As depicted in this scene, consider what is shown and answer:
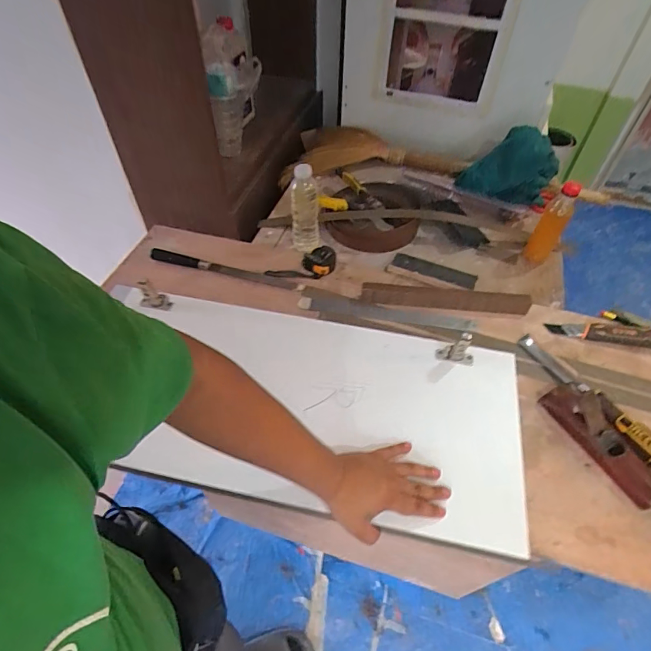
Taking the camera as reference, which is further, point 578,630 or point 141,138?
point 578,630

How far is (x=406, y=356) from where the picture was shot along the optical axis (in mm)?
705

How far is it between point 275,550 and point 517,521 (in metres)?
0.864

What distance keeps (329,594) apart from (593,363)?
0.910 m

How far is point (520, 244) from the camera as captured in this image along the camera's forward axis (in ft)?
3.081

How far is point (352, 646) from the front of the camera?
1.084 m

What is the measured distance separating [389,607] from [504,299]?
0.886 m

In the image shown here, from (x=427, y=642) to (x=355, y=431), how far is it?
0.832 metres

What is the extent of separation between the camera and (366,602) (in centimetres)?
114.0

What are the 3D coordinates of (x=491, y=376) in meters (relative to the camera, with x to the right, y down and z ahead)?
(0.271, 0.083, 0.690)

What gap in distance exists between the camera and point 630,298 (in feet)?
6.182

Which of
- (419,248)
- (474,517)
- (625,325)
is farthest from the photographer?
(419,248)

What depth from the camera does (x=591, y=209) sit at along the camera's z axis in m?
2.210

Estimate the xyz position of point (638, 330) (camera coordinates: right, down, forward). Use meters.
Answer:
(0.556, 0.009, 0.750)

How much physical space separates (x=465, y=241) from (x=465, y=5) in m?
0.586

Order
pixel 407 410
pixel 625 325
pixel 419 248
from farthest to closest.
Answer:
pixel 419 248, pixel 625 325, pixel 407 410

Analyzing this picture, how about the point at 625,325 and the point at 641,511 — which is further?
the point at 625,325

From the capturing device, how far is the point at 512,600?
3.730 feet

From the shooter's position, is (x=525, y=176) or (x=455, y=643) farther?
(x=455, y=643)

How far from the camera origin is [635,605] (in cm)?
113.3

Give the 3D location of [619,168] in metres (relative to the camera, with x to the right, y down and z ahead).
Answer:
(1.529, -0.816, 2.196)

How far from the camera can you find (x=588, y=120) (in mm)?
2079

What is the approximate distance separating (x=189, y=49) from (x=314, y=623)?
4.370 ft
